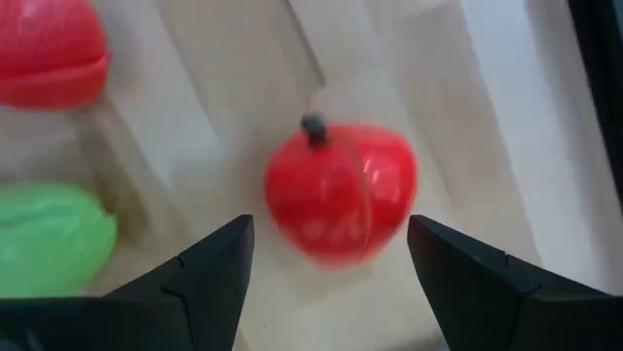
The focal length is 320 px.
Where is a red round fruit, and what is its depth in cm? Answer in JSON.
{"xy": [341, 180], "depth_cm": 10.5}
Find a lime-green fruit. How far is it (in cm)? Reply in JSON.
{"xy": [56, 225], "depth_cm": 11.0}
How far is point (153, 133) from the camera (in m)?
0.145
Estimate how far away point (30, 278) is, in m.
0.108
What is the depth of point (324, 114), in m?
0.152
